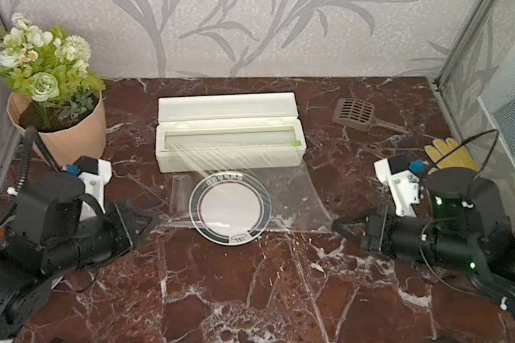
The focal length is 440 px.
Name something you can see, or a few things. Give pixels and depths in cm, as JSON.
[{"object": "brown slotted spatula", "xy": [347, 111], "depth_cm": 114.7}]
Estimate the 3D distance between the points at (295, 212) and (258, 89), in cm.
38.2
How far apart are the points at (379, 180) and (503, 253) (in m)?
0.18
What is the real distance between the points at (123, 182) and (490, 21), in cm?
97.2
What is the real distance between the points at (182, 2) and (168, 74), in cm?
25.0
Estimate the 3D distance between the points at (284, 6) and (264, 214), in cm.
51.8
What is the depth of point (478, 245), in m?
0.47
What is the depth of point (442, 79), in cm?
124.9
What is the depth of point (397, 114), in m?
1.16
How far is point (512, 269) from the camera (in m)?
0.45
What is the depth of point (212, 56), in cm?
121.6
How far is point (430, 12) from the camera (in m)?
1.11
